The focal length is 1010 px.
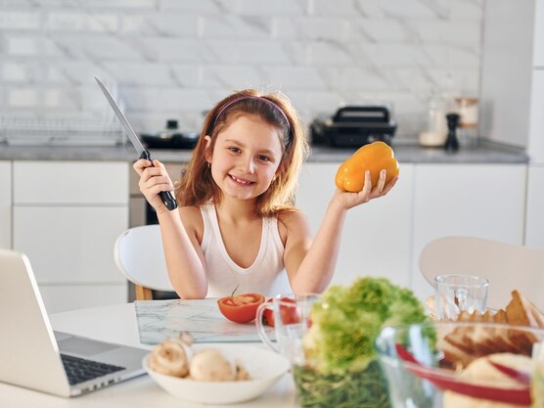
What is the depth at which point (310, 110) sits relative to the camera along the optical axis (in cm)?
445

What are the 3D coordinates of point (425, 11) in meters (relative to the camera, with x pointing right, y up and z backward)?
(0.67, 0.85, -4.45)

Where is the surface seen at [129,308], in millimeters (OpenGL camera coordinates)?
(-286, -210, -2022)

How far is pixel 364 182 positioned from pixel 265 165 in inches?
16.6

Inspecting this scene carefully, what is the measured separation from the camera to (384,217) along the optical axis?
3.93m

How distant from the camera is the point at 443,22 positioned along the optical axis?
4.47m

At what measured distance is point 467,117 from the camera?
438 cm

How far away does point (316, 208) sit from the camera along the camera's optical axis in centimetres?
386

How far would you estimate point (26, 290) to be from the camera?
4.49 ft

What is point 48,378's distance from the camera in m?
1.42

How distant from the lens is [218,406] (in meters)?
1.40

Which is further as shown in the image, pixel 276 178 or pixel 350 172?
pixel 276 178

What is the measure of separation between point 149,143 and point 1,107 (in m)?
0.74

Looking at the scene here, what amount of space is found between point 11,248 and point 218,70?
119cm

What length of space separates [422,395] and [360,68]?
345 centimetres

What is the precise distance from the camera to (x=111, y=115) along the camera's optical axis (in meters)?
4.21

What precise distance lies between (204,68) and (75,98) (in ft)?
1.86

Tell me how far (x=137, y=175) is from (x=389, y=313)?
2602 millimetres

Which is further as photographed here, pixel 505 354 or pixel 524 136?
pixel 524 136

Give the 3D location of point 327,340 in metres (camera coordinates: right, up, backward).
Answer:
(0.07, -0.16, -1.20)

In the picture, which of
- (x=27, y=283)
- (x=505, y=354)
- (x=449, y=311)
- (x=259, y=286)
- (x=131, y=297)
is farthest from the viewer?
(x=131, y=297)

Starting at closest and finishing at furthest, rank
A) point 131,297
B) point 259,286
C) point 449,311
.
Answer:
point 449,311
point 259,286
point 131,297

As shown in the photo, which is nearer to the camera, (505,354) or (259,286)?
(505,354)
